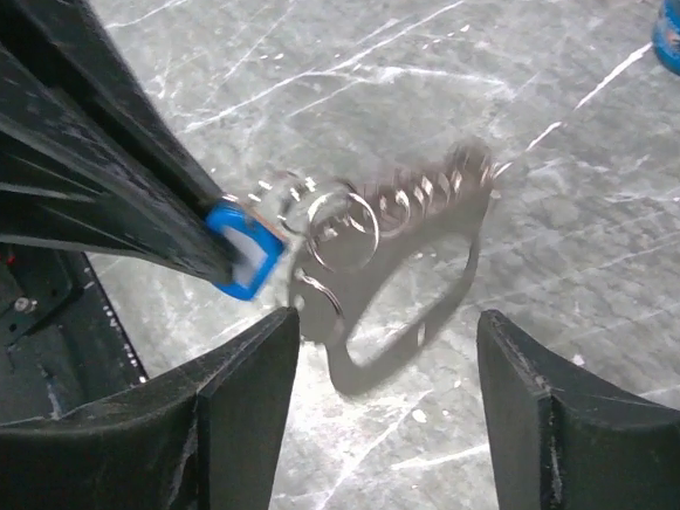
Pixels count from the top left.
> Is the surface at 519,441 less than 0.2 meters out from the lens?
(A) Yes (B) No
(A)
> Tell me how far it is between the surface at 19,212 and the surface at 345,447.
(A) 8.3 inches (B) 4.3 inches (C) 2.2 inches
(A)
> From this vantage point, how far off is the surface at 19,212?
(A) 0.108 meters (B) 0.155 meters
(B)
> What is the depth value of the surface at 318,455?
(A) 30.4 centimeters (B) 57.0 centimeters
(A)
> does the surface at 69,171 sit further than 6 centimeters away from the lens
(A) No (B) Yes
(B)
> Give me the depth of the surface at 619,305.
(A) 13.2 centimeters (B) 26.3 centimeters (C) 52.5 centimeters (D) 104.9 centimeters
(B)
